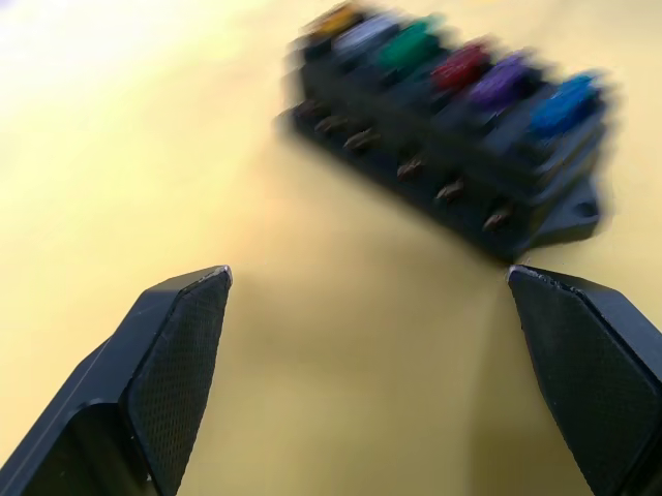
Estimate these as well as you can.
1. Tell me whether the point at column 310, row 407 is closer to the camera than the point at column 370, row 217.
Yes
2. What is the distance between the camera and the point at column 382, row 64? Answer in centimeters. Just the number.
11.7
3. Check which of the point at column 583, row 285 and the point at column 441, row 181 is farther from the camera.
point at column 441, row 181
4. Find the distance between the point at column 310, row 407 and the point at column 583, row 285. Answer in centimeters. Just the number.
6.1
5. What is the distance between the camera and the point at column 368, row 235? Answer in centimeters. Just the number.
12.1
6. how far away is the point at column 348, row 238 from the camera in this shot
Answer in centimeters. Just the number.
12.1
